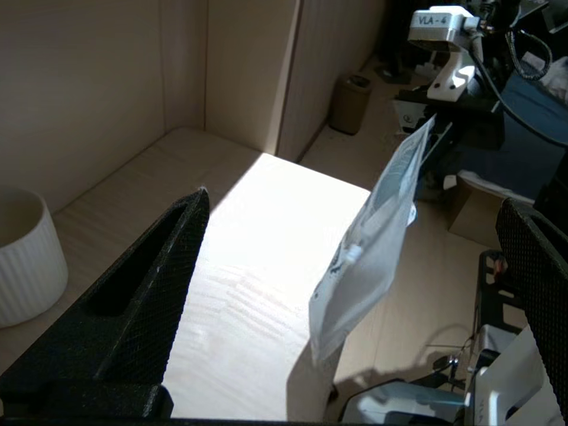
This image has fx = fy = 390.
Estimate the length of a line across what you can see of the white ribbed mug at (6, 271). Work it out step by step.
True size ≈ 12.1 cm
Endpoints: (6, 186), (6, 327)
Size in pixels = 327 − 186 = 141 px
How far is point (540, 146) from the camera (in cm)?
134.0
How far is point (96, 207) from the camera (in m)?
0.46
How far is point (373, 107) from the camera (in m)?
2.58
